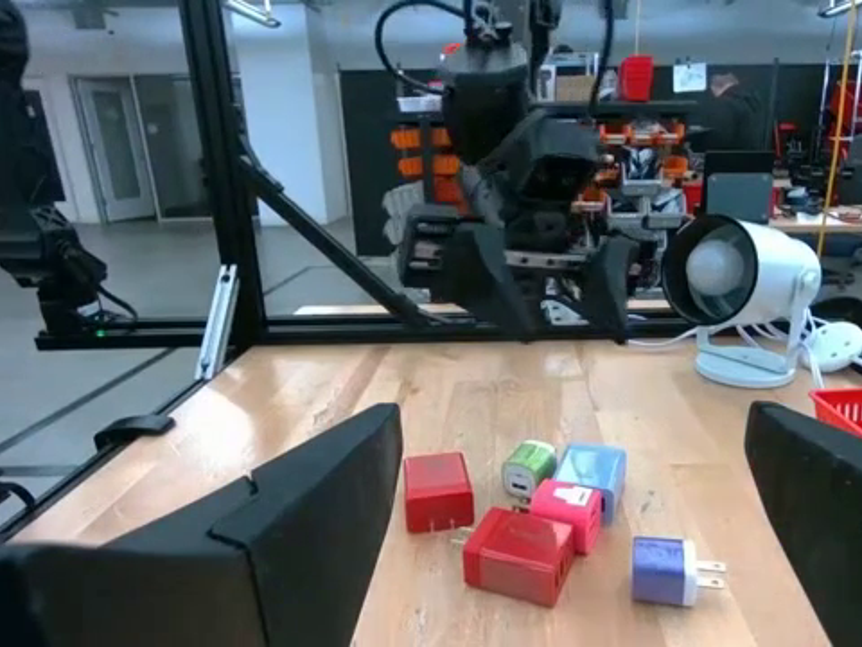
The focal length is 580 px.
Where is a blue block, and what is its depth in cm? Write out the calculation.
Location: (591, 466)
Edge pixels: (557, 471), (621, 489)
Size in pixels = √((621 − 557)² + (489 − 471)²) = 66 px
True size ≈ 4.5 cm
Depth = focal length × true size ÷ size in pixels = 580 × 4.5 ÷ 66 = 39.5 cm
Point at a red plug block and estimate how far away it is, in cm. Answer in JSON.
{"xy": [439, 493], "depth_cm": 38.0}
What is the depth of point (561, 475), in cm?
39.6
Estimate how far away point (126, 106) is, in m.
4.767
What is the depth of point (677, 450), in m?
0.476
